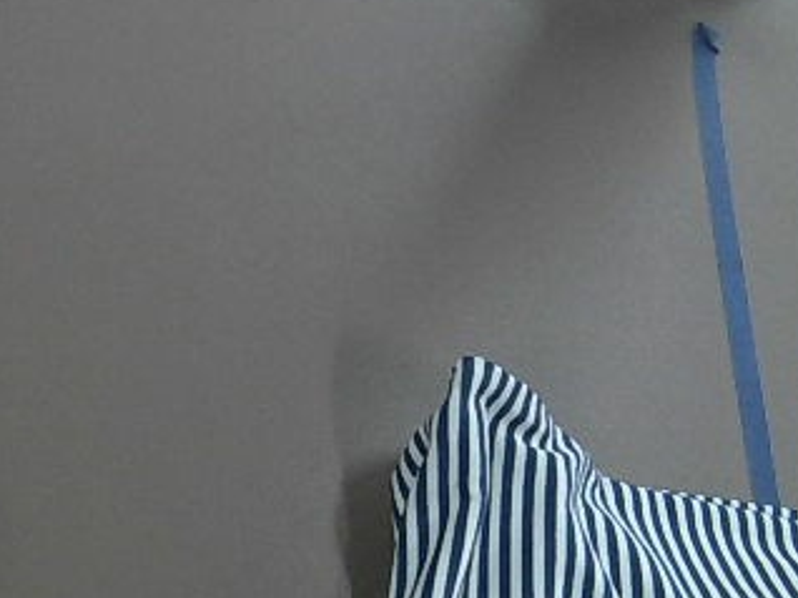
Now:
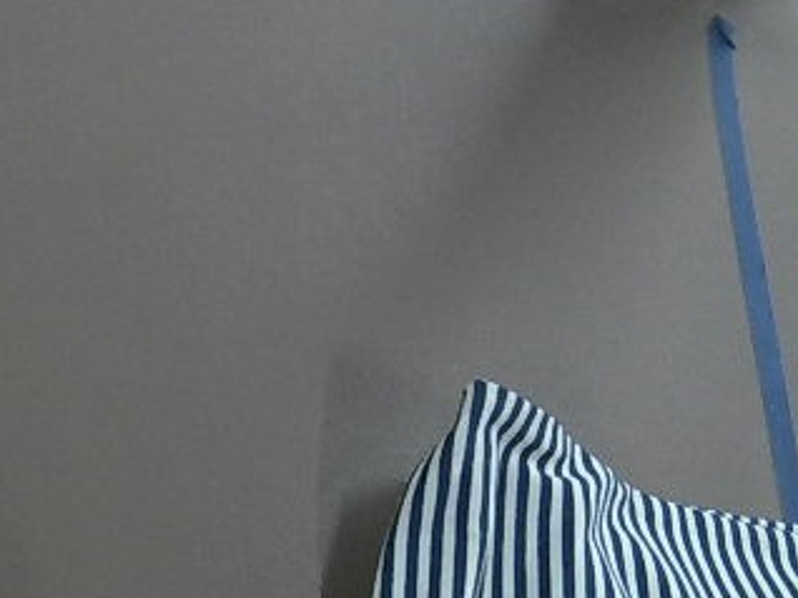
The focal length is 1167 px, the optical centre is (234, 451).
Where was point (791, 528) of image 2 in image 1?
[762, 509]
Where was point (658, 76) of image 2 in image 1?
[643, 80]
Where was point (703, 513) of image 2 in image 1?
[675, 494]
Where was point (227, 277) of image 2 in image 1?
[228, 271]
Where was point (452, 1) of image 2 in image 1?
[446, 9]
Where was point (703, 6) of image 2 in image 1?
[688, 13]
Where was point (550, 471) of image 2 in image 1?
[535, 443]
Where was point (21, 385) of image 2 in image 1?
[35, 371]
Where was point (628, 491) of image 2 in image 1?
[603, 468]
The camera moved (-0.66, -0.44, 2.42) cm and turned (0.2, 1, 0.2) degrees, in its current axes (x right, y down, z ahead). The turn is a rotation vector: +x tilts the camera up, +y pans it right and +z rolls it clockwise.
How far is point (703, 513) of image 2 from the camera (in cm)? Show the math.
In image 1: (675, 494)
Lens distortion: small
Corrected for the turn = (675, 494) rotated by (-0.2, -1, -0.2) degrees = (652, 496)
Shift in x = 652 - 703 = -51 px
Pixels from centre = 652 - 234 = 418 px
Depth = (focal length * move right - pixels from centre * move ahead) / shift = (1167 * (-0.66) - 418 * 2.42) / (-51) = (-770.22 - 1011.56) / (-51) = -1781.78 / (-51) = 34.9 cm
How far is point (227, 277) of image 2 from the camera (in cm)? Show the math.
In image 1: (228, 271)
Lens distortion: small
Corrected for the turn = (228, 271) rotated by (-0.2, -1, -0.2) degrees = (207, 275)
Shift in x = 207 - 227 = -20 px
Pixels from centre = 207 - 234 = -27 px
Depth = (focal length * move right - pixels from centre * move ahead) / shift = (1167 * (-0.66) - (-27) * 2.42) / (-20) = (-770.22 - (-65.34)) / (-20) = -704.88 / (-20) = 35.2 cm
